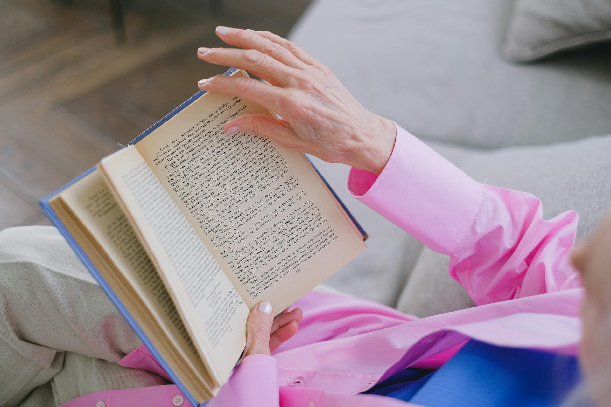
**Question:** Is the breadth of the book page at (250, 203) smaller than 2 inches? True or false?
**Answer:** False

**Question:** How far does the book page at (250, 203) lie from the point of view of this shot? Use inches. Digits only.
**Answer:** 19.9

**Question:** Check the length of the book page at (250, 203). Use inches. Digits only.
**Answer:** 7.8

